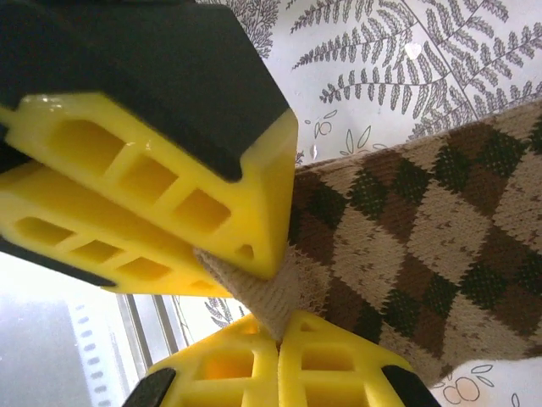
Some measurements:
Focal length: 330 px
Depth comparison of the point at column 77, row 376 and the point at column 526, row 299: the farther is the point at column 77, row 376.
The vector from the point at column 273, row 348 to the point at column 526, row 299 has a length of 9 cm.
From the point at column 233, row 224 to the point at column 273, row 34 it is 13 cm.
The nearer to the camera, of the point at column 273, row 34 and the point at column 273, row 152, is the point at column 273, row 152.
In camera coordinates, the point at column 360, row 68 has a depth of 14 cm.
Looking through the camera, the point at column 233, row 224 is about 7 cm away.
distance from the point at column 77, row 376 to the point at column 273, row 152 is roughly 31 cm
